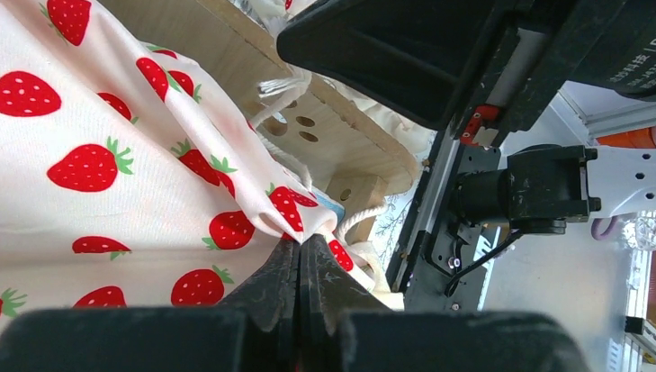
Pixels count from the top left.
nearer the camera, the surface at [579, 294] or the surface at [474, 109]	The surface at [474, 109].
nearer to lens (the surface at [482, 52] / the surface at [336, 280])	The surface at [336, 280].
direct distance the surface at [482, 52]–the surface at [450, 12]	17mm.
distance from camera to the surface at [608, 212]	354mm.
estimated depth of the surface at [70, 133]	136mm.
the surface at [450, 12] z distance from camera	125mm.
